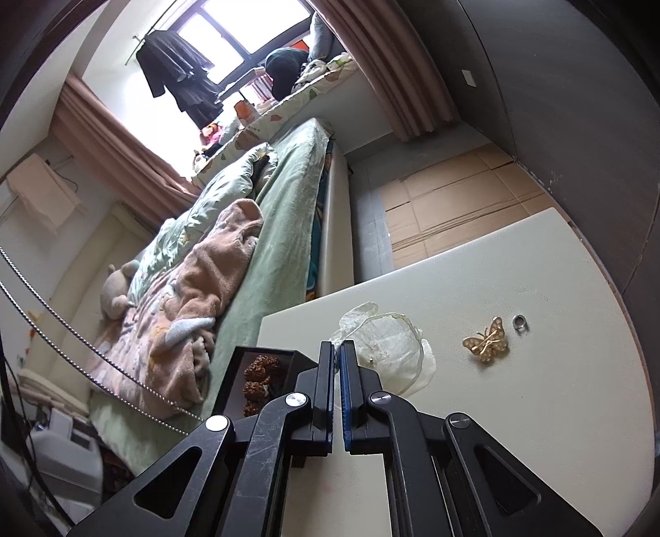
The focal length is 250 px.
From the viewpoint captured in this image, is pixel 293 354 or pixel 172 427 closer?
pixel 293 354

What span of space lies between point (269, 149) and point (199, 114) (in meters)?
1.252

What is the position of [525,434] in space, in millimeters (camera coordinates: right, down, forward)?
(144, 112, 125)

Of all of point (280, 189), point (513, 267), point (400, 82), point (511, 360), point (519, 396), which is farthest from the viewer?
point (400, 82)

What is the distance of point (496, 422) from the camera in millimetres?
146

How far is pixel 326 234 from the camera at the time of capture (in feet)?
2.528

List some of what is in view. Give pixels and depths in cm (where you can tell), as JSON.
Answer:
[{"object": "gold butterfly brooch", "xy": [486, 341], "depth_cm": 18.4}, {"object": "box", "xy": [235, 390], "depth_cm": 27.0}, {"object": "crumpled clear plastic bag", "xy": [388, 351]}, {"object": "chain", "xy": [67, 326]}, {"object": "small silver ring", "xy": [521, 322]}, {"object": "white table", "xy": [536, 413]}]

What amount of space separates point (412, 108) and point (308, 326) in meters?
1.432

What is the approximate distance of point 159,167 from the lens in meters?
1.490

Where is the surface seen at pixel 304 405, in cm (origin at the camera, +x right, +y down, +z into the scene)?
(-1.0, 3.9, 7.5)

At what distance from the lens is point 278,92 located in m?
1.355

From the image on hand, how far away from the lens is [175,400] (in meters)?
0.342

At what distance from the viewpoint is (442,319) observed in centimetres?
22.7

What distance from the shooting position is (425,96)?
3.608 feet

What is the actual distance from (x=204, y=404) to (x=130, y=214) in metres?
2.358

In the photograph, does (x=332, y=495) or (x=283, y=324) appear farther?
(x=283, y=324)

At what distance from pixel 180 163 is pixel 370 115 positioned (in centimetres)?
158.1

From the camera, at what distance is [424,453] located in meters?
0.053
